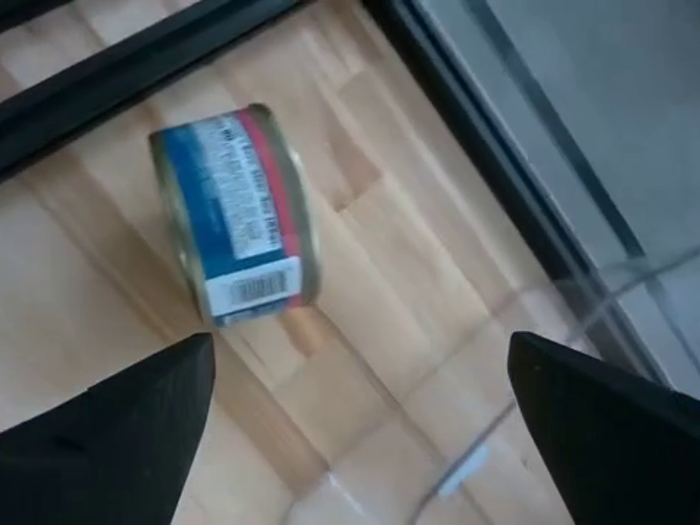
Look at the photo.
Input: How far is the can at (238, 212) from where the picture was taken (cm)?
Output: 15.5 cm
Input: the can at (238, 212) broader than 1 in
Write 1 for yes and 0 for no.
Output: 1
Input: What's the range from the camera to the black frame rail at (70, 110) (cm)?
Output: 19.5 cm
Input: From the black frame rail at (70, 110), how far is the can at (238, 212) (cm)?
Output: 9.9 cm
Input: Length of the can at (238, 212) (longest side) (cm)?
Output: 7.3 cm
